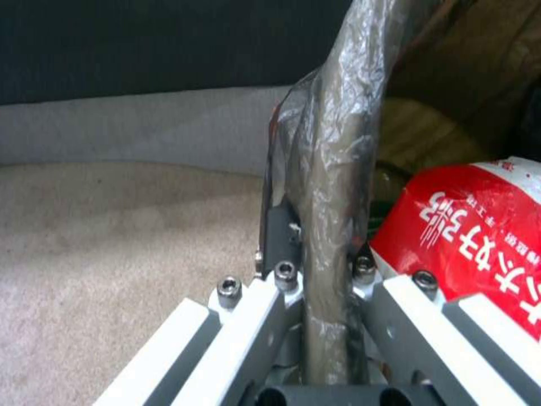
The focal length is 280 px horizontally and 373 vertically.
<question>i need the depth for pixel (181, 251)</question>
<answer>0.45 metres</answer>
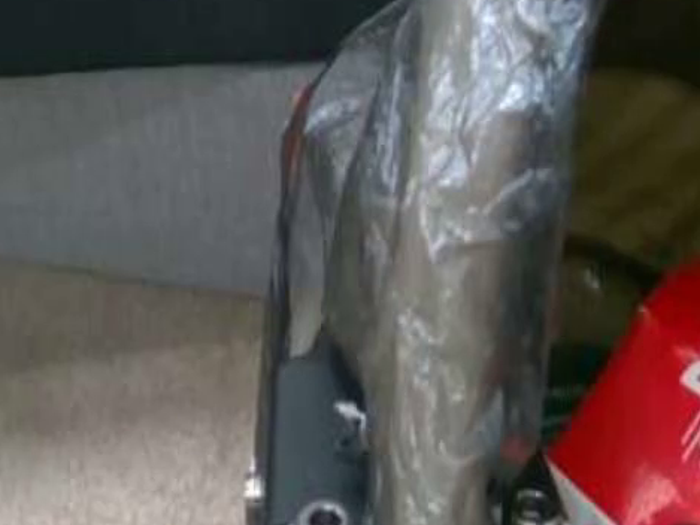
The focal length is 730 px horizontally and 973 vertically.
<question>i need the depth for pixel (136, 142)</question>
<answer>0.50 metres</answer>
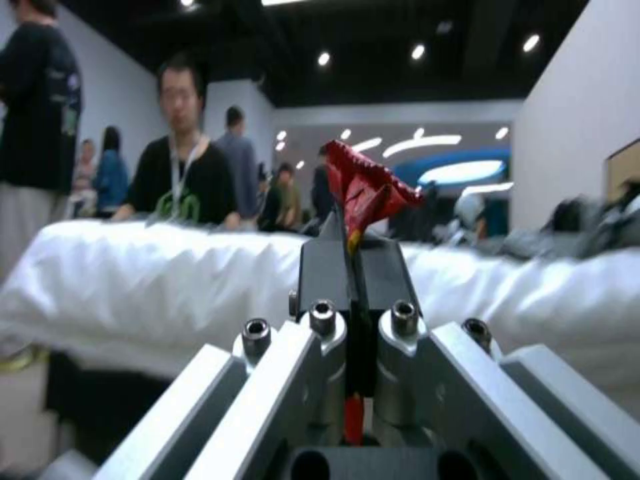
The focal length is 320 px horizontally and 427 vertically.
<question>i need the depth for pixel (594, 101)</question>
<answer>2.33 metres</answer>
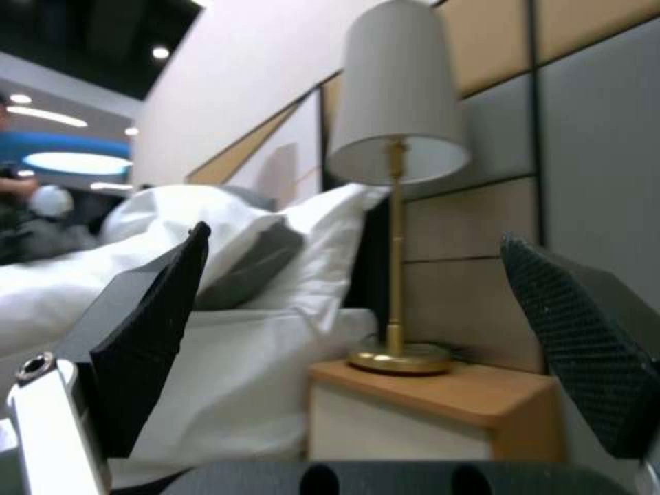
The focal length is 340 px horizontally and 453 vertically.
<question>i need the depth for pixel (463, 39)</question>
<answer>0.83 metres</answer>
